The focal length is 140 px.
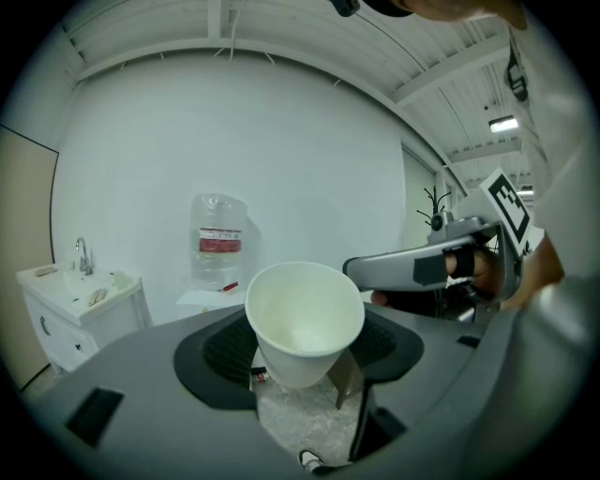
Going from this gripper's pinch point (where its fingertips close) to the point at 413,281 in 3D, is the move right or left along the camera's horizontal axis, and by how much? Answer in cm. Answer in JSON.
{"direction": "right", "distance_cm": 6.7}

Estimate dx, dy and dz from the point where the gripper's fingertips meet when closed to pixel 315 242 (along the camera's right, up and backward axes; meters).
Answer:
(0.089, 0.031, -0.821)

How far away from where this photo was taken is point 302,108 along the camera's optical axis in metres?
0.839

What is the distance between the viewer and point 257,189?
2.583 ft

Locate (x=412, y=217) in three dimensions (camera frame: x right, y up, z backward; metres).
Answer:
(1.413, 0.265, -1.504)

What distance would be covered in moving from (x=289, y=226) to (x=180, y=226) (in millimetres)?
636

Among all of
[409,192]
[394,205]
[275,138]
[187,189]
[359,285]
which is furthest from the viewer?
[409,192]

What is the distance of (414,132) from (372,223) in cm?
165.1

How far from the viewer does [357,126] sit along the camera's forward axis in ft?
3.344

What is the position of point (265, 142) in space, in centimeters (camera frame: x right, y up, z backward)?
(-22.2, 61.5, -78.0)

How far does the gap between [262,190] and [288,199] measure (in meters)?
0.167

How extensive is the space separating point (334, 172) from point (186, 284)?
1.207 meters

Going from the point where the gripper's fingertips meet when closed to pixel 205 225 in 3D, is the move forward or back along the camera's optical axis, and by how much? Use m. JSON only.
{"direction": "forward", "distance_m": 0.389}

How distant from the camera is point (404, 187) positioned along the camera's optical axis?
1264mm

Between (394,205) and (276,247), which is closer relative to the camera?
(276,247)

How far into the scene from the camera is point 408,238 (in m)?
1.467

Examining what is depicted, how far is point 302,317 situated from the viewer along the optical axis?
93mm

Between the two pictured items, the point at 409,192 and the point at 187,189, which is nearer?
the point at 187,189

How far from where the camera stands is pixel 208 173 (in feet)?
2.247

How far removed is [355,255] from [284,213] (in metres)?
0.634

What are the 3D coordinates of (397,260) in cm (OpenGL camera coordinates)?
(6.7, -1.5, -8.6)

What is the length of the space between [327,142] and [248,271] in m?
1.053

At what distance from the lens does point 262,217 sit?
0.806 metres

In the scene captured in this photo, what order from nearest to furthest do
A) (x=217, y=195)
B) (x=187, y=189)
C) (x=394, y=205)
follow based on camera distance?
(x=217, y=195), (x=187, y=189), (x=394, y=205)

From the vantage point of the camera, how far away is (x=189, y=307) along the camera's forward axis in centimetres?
44.8

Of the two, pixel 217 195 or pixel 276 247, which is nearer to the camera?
pixel 217 195

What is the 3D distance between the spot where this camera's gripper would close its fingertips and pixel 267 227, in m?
0.748
